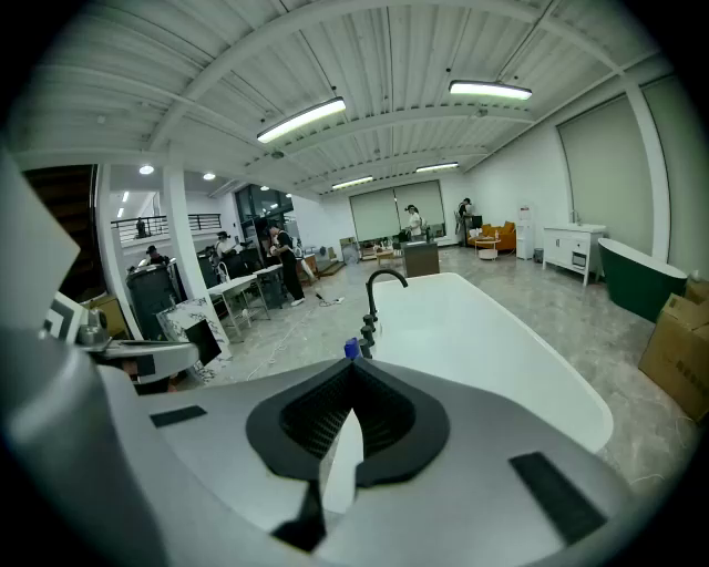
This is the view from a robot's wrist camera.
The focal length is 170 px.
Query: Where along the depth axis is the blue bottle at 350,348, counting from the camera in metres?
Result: About 0.43 m from the camera.
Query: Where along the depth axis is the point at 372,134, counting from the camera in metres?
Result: 2.61 m from the camera.
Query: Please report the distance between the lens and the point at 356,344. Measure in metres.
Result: Estimated at 0.45 m.
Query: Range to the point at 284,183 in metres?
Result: 3.86 m or so.
